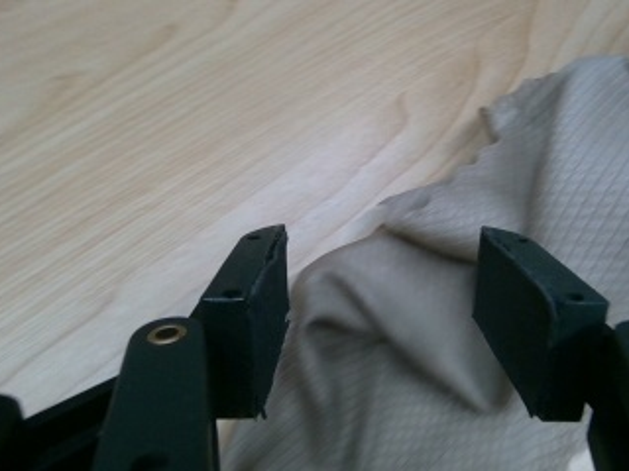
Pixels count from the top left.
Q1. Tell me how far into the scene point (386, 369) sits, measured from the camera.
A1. ~9.9 centimetres

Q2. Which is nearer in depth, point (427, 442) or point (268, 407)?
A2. point (427, 442)

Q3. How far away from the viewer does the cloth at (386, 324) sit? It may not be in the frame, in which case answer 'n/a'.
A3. ~10.1 centimetres

